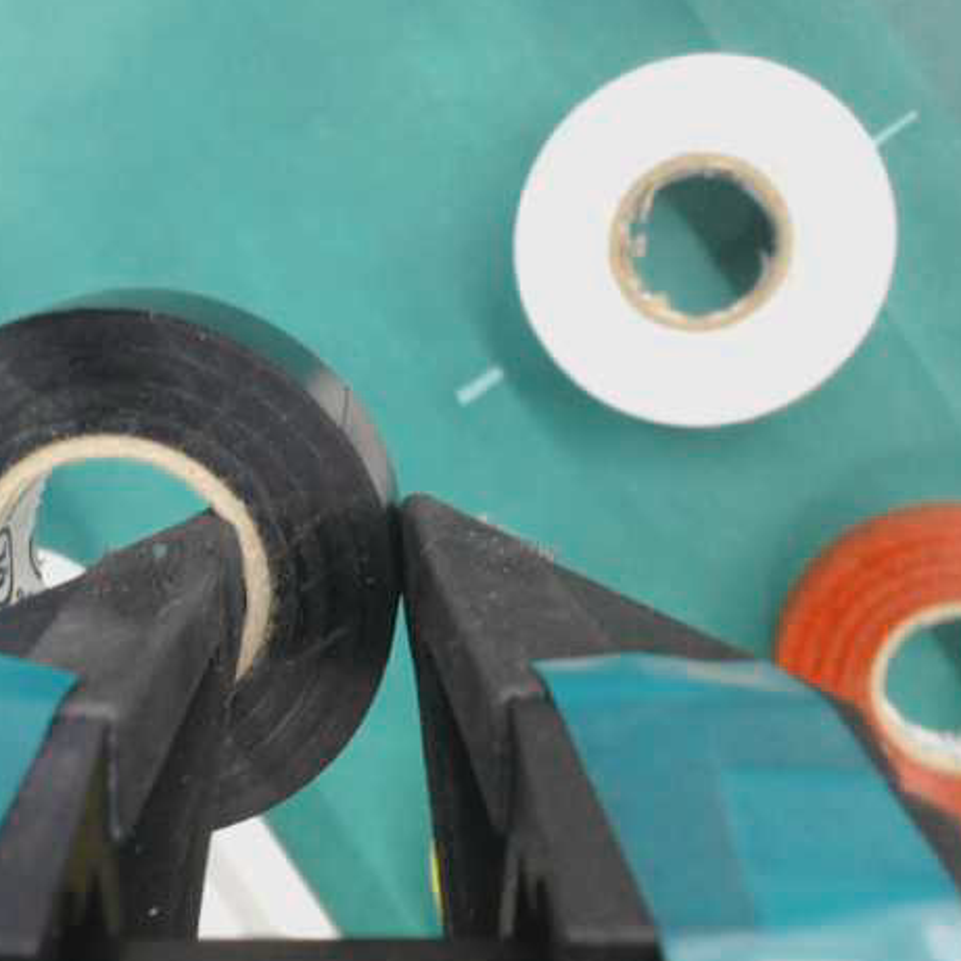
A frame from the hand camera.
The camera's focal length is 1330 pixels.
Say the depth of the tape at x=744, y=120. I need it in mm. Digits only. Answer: 275
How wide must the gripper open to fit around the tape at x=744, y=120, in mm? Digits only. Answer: 77
